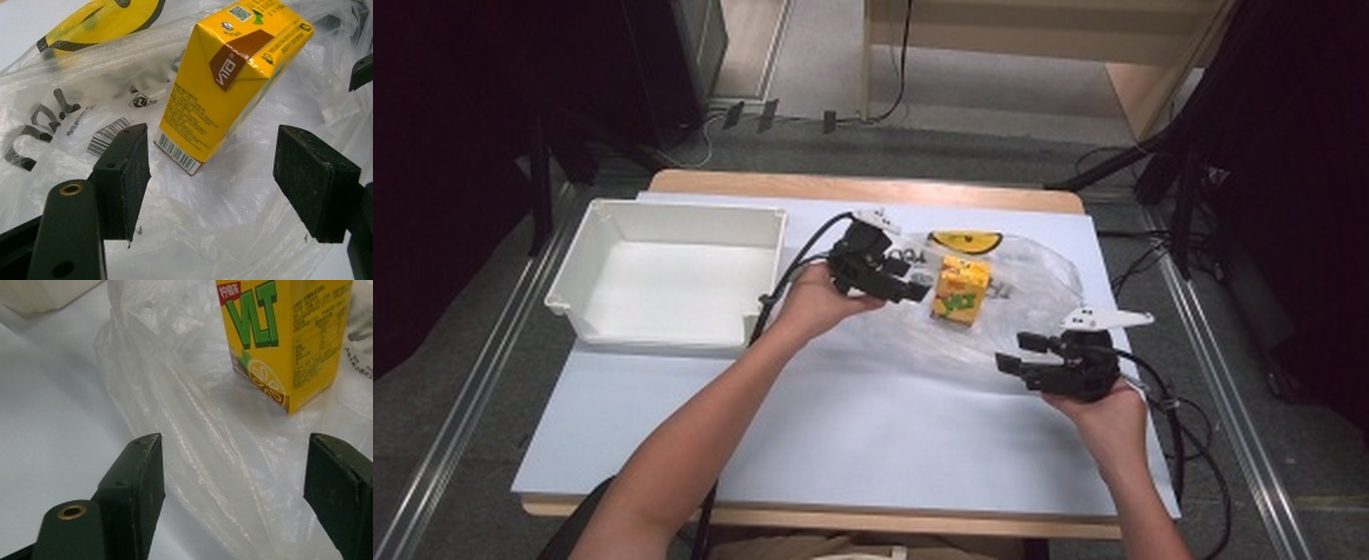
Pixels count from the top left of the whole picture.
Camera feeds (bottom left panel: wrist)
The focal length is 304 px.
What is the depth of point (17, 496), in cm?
20.5
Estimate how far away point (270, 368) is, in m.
0.180
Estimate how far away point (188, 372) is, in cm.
23.7
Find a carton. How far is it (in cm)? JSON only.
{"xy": [286, 337], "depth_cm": 15.0}
